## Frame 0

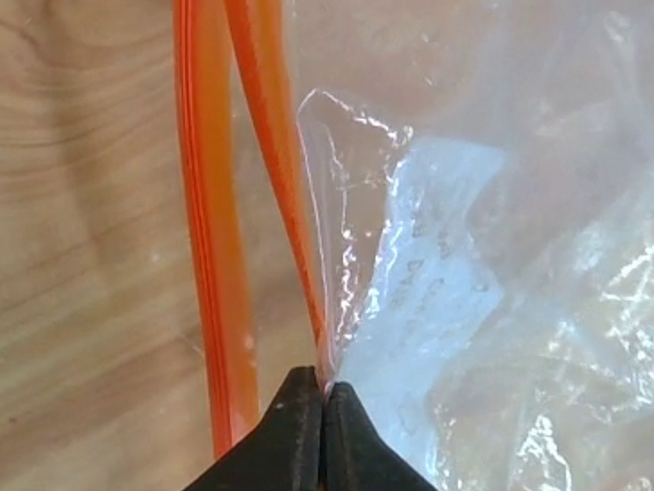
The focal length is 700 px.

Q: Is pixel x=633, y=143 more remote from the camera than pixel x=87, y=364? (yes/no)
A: Yes.
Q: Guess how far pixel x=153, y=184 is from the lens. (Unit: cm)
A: About 18.9 centimetres.
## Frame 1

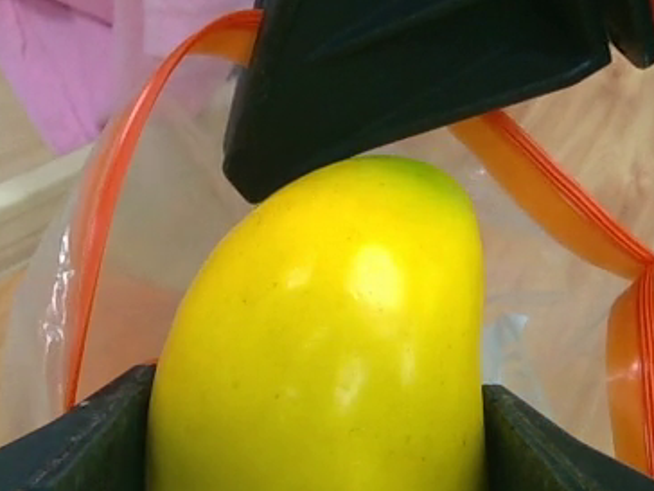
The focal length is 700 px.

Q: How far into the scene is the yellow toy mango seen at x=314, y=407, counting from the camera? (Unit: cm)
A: About 10.3 centimetres.
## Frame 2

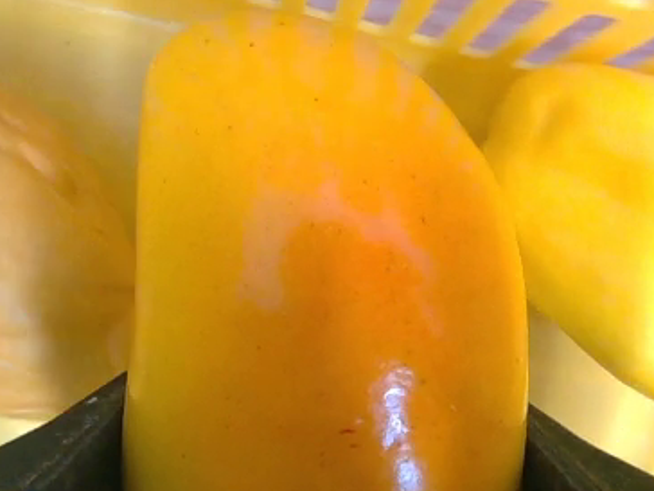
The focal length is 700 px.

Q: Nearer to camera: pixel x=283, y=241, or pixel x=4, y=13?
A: Pixel x=283, y=241.
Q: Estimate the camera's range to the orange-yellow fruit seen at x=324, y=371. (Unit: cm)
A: About 9.0 centimetres.
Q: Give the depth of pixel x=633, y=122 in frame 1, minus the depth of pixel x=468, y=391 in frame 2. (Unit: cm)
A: 41.7 centimetres.
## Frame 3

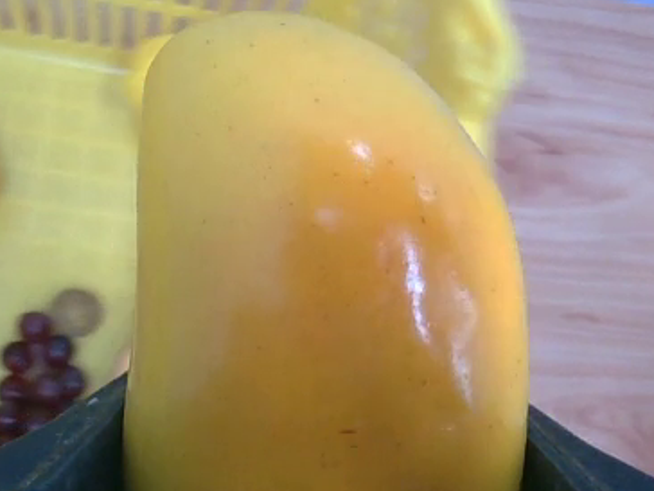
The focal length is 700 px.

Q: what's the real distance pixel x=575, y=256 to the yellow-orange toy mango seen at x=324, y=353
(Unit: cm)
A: About 44.0 centimetres.
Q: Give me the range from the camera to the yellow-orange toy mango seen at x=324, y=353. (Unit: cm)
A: About 9.1 centimetres.
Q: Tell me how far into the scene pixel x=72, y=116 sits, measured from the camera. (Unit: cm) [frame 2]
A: About 18.4 centimetres.
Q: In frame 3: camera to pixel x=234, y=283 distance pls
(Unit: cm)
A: About 9.3 centimetres.
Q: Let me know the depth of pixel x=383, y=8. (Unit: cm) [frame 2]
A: About 15.9 centimetres.
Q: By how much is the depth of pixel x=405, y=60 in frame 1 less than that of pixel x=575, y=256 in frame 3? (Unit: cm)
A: 35.6 centimetres.
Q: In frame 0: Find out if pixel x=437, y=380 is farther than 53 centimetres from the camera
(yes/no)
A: No.
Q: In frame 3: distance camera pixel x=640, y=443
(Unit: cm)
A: About 46.5 centimetres.
